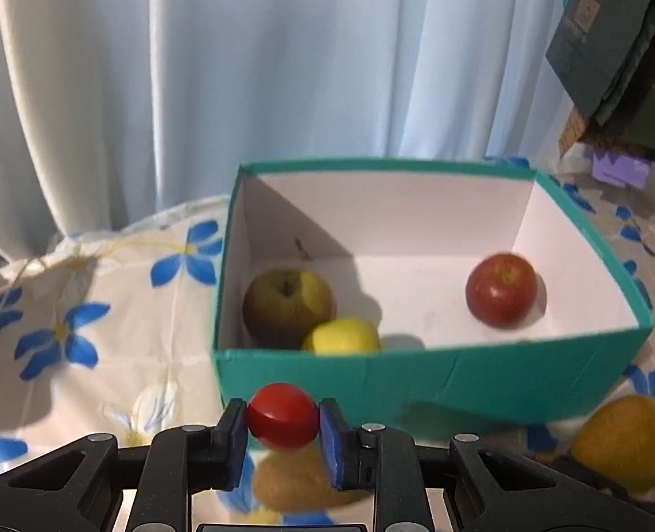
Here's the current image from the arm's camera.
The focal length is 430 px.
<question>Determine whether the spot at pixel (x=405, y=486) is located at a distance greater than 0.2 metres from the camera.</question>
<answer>no</answer>
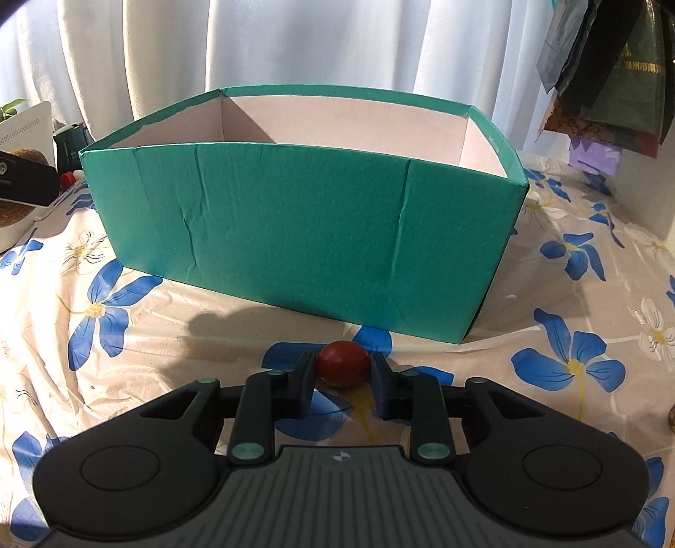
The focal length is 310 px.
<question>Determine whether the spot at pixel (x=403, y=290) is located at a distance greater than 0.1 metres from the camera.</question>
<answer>yes</answer>
